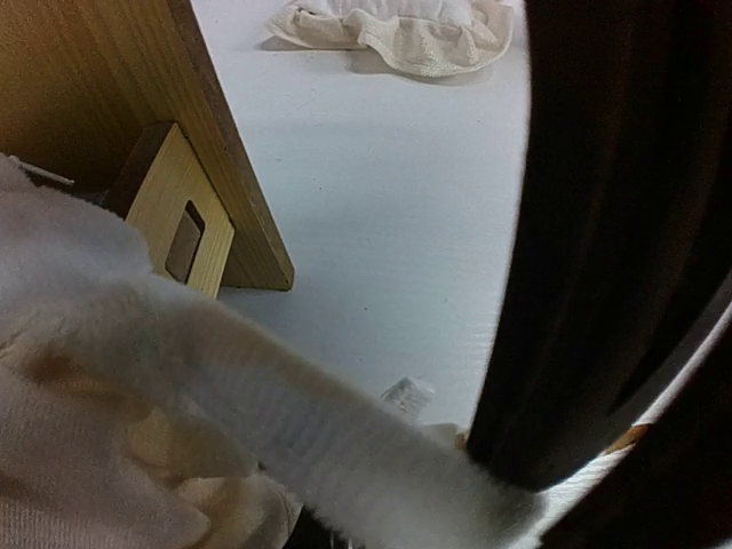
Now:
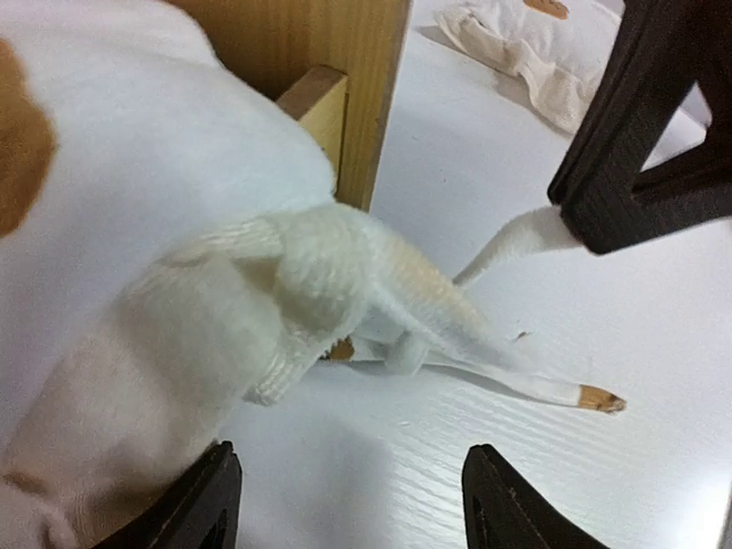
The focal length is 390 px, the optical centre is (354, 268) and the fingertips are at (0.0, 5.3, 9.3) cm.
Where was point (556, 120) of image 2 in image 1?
[421, 71]
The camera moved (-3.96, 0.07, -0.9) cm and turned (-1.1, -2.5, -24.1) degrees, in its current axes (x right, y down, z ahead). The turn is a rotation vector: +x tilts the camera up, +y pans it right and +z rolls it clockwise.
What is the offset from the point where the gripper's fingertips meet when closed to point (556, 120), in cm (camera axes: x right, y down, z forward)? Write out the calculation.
In image 1: (421, 71)
Lens distortion: too large to triangulate
Depth ≈ 24.6 cm
Right of the camera ≈ 14.8 cm
Down from the camera ≈ -10.8 cm
Offset = (right, down, depth) − fingertips = (14.8, -10.8, 24.6) − (0.0, 5.3, 9.3) = (14.8, -16.1, 15.3) cm
Between the fingers? no
